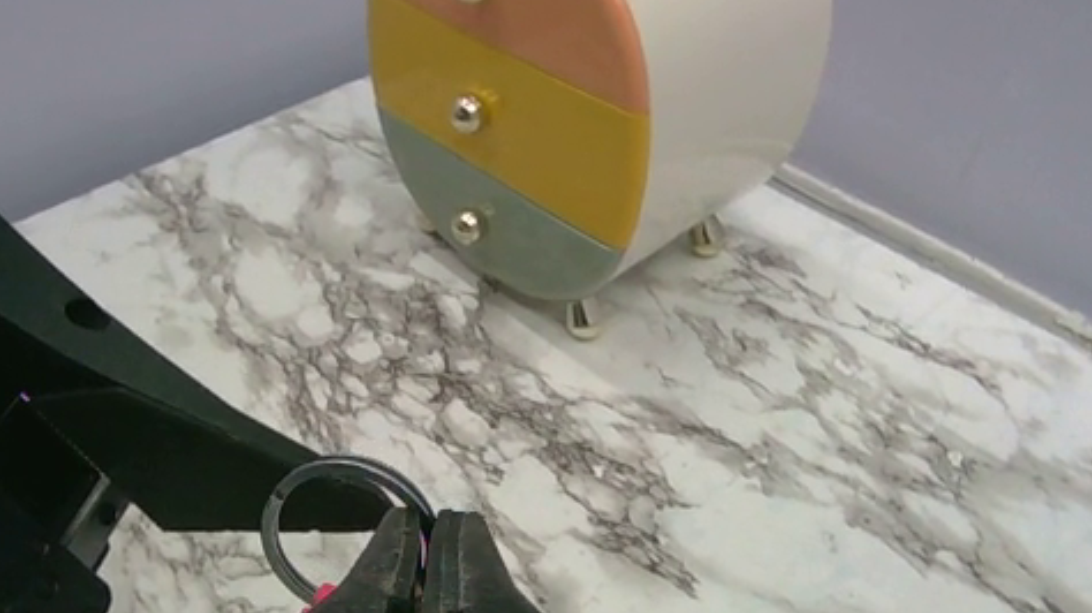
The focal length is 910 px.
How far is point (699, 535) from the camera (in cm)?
48.2
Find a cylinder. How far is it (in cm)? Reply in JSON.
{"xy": [600, 28], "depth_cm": 42.5}
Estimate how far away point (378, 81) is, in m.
0.58
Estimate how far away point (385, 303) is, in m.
0.61
